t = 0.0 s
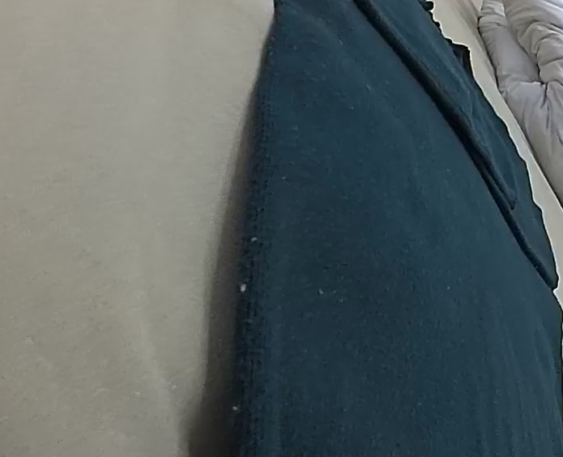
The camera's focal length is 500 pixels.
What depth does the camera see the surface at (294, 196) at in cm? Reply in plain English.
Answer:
The distance from the camera to the surface at (294, 196) comes out to 17.6 cm.
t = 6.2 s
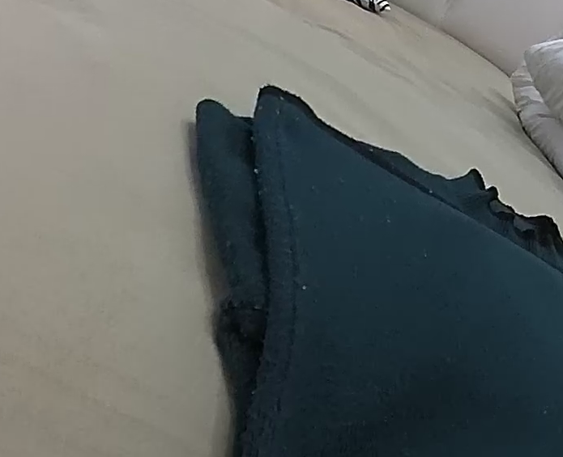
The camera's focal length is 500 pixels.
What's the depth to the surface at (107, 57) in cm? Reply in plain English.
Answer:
From the lens, the surface at (107, 57) is about 29.6 cm away.
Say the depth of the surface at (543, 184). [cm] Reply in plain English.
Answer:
From where the picture was taken, the surface at (543, 184) is about 65.1 cm away.
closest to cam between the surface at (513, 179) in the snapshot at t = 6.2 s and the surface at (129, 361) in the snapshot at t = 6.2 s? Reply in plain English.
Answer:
Checking the surface at (513, 179) in the snapshot at t = 6.2 s against the surface at (129, 361) in the snapshot at t = 6.2 s, the one with less depth is the surface at (129, 361) in the snapshot at t = 6.2 s.
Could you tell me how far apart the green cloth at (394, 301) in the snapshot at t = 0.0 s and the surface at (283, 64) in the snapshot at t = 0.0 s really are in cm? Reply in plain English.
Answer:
The distance of the green cloth at (394, 301) in the snapshot at t = 0.0 s from the surface at (283, 64) in the snapshot at t = 0.0 s is about 11.2 cm.
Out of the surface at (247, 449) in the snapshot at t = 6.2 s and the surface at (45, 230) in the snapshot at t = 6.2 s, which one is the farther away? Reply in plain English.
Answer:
Between the surface at (247, 449) in the snapshot at t = 6.2 s and the surface at (45, 230) in the snapshot at t = 6.2 s, the object deeper in the scene is the surface at (45, 230) in the snapshot at t = 6.2 s.
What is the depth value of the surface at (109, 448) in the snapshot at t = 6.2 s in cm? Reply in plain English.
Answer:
The camera sees the surface at (109, 448) in the snapshot at t = 6.2 s at a depth of 10.9 cm.
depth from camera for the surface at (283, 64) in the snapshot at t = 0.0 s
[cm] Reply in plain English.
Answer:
The surface at (283, 64) in the snapshot at t = 0.0 s appears at a camera distance of 20.3 cm.
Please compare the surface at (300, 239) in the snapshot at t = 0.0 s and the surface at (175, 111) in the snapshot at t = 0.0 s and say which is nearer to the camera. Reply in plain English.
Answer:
From the camera's viewpoint, the closer of the surface at (300, 239) in the snapshot at t = 0.0 s and the surface at (175, 111) in the snapshot at t = 0.0 s is the surface at (175, 111) in the snapshot at t = 0.0 s.
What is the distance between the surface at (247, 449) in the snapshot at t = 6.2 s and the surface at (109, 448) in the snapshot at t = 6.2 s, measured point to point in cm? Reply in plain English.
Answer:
The 3D distance between the surface at (247, 449) in the snapshot at t = 6.2 s and the surface at (109, 448) in the snapshot at t = 6.2 s comes to 3.6 cm.
